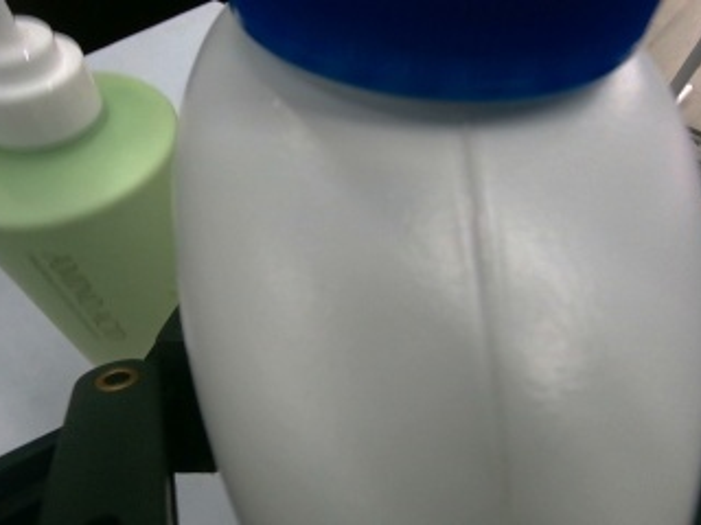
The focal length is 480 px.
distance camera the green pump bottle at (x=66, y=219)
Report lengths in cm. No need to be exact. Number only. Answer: 14
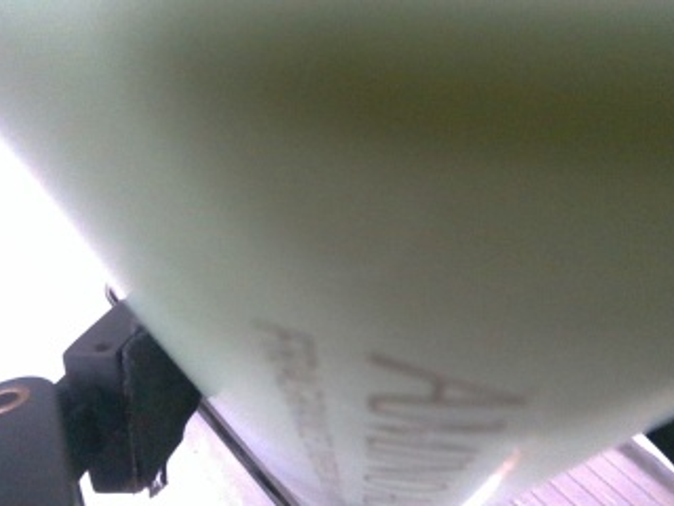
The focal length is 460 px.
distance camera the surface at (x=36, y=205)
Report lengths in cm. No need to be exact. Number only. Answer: 31
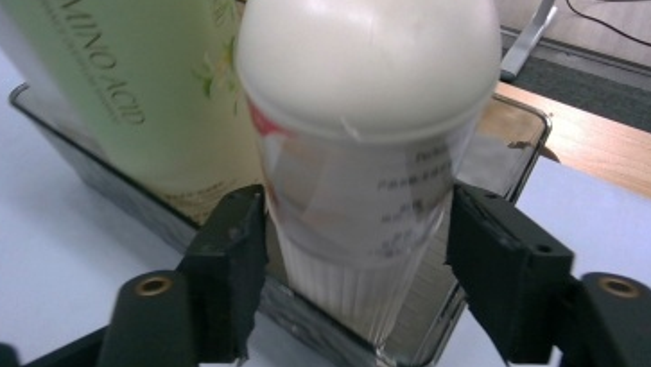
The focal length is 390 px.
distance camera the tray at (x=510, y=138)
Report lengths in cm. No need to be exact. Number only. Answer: 23
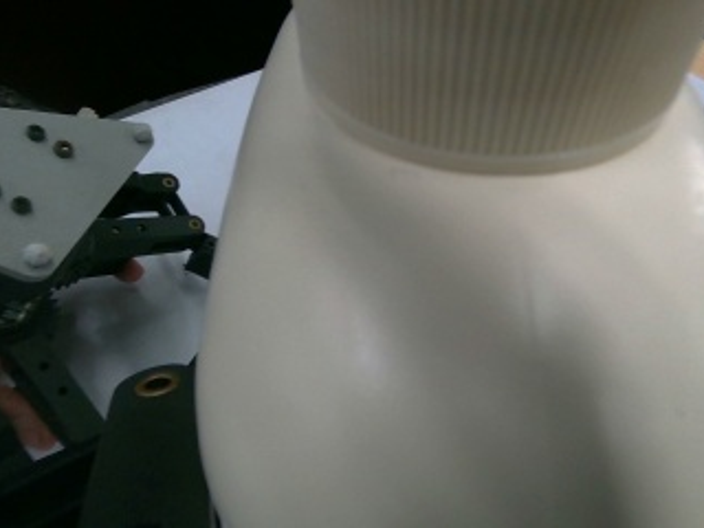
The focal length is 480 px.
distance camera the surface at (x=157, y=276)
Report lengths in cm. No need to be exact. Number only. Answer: 27
